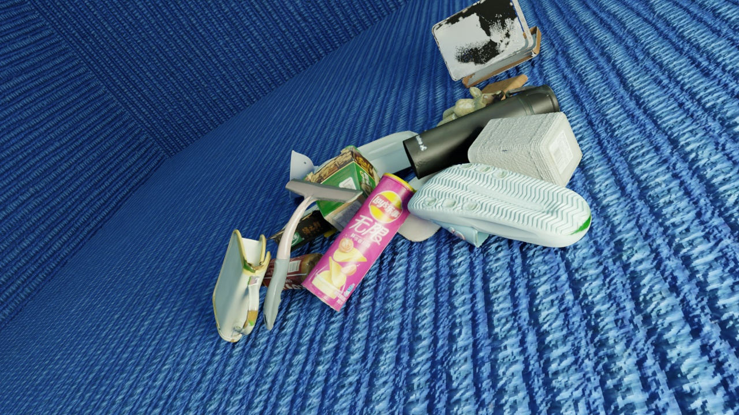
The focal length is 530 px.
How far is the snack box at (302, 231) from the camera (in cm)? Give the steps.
Edge pixels: (276, 243), (320, 211)
Real size parallel to the image plane: about 10.4 cm
Size in the image = sqrt((320 - 276)^2 + (243 - 211)^2) = 54 px
Distance = focal length * real size / size in the image = 530 * 10.4 / 54 = 102.1 cm
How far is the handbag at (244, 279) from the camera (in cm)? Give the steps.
Edge pixels: (249, 239), (227, 341)
Real size parallel to the image plane: about 17.2 cm
Size in the image = sqrt((249 - 227)^2 + (341 - 239)^2) = 104 px
Distance = focal length * real size / size in the image = 530 * 17.2 / 104 = 87.7 cm
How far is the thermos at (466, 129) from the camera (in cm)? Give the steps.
Edge pixels: (410, 162), (557, 98)
Real size parallel to the image plane: about 25.8 cm
Size in the image = sqrt((557 - 410)^2 + (162 - 98)^2) = 160 px
Distance = focal length * real size / size in the image = 530 * 25.8 / 160 = 85.5 cm
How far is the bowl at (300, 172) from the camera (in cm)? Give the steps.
Edge pixels: (295, 151), (292, 198)
Real size parallel to the image plane: about 11.1 cm
Size in the image = sqrt((295 - 292)^2 + (198 - 151)^2) = 47 px
Distance = focal length * real size / size in the image = 530 * 11.1 / 47 = 125.2 cm
